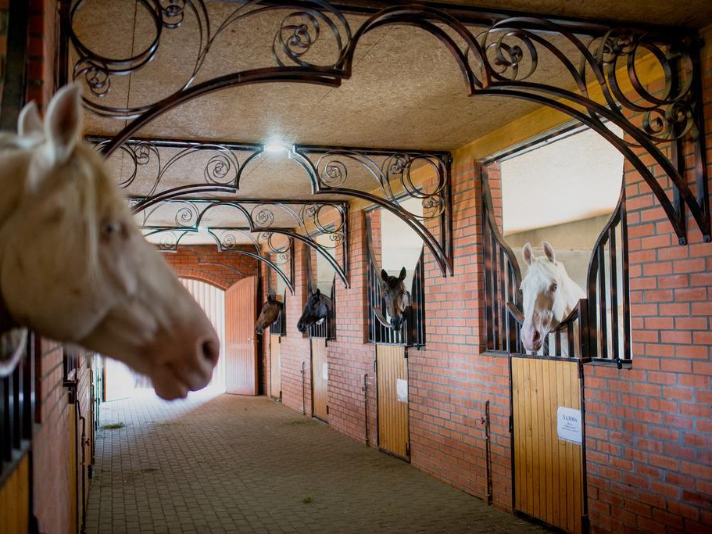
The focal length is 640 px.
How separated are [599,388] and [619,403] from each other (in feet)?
0.61

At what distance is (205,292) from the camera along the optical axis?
17.6 meters

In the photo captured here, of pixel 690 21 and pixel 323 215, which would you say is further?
pixel 323 215

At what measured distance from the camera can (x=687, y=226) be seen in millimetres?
3322

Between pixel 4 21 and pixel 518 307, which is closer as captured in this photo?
pixel 4 21

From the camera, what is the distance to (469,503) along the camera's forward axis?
17.3 ft

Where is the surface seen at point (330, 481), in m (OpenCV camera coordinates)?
(-0.25, 2.08, 6.16)

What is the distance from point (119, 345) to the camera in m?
1.28

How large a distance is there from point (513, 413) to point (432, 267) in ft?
5.79

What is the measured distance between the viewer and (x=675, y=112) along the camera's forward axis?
3.29 m

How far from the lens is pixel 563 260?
30.0ft

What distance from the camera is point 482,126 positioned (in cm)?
513

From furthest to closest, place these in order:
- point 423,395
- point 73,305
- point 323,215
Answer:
point 323,215
point 423,395
point 73,305

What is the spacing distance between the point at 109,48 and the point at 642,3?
2.75m

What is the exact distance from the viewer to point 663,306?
3479 millimetres

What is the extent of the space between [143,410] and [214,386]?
175 inches

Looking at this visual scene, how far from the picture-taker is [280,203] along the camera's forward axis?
851 cm

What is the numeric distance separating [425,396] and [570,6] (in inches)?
162

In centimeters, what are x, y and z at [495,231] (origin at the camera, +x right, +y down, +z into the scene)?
(117, -30, 531)

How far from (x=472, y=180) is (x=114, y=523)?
4.09 meters

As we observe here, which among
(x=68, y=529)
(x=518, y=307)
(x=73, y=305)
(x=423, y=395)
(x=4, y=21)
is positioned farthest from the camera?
(x=423, y=395)

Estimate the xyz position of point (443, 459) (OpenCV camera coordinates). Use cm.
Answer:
(82, 180, 595)
